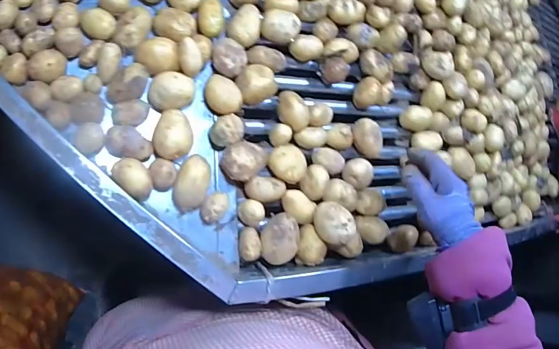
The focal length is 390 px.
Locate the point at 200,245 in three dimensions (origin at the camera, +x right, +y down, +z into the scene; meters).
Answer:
(-0.091, 0.083, 0.444)

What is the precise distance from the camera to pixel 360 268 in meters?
0.473

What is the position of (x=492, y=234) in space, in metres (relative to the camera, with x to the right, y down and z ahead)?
(0.236, 0.068, 0.383)

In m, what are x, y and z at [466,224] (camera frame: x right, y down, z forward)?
(0.204, 0.055, 0.388)

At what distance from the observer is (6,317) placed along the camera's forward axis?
1.936 ft

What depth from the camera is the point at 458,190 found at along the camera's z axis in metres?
0.405

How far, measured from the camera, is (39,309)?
28.33 inches

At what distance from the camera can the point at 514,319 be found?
33.1cm

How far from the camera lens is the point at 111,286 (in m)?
1.056

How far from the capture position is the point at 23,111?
13.05 inches

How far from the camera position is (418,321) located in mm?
392

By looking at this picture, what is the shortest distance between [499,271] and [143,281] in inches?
38.79

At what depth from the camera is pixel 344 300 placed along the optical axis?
4.333 feet

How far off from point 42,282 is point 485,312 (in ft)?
3.106
